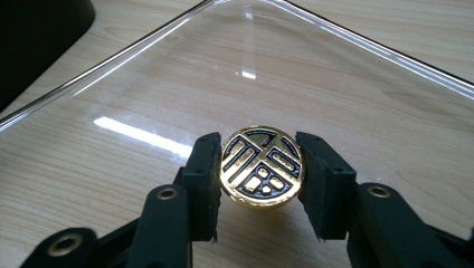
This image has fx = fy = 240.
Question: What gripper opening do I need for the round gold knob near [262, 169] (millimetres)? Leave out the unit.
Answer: 30

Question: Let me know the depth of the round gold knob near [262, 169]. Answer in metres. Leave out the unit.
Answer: 0.087

